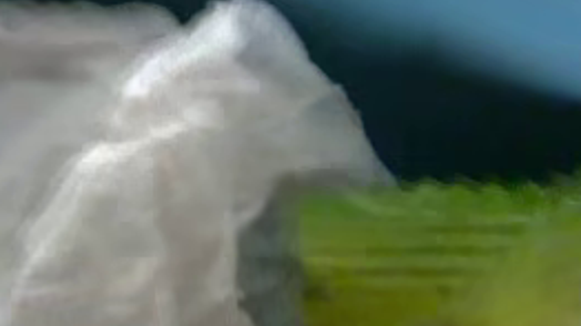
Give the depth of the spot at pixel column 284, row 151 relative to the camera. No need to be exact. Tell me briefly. About 87 mm.
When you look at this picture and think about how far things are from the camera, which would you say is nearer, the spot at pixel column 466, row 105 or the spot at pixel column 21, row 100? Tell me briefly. Should be the spot at pixel column 21, row 100.
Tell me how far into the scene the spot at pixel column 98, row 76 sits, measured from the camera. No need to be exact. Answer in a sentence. The camera is 89 mm from the spot at pixel column 98, row 76.
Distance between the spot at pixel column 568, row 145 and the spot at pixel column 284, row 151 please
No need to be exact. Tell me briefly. About 50 mm apart.
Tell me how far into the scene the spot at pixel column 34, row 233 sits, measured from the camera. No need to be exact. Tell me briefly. Looks like 78 mm.
